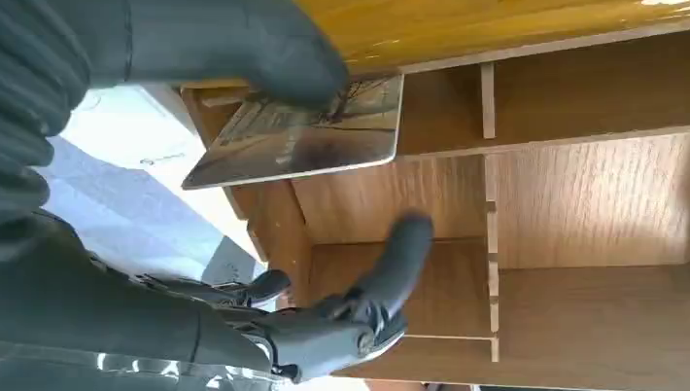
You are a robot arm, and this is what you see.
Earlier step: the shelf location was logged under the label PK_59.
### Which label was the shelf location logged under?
The shelf location was logged under the label PK_59.

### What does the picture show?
A dark robotic gripper is beside a wooden shelf unit with several compartments, with a flat picture-printed panel near its upper finger.

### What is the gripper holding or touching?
Apparently a flat panel with a printed picture.

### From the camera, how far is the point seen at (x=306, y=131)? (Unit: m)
0.114 meters.

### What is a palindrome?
A palindrome is a word or phrase that reads the same forwards and backwards.

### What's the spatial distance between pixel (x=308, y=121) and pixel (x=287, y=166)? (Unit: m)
0.022 meters.

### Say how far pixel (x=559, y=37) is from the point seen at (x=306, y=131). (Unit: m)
0.074 meters.

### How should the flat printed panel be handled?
Grip it gently by the edges.

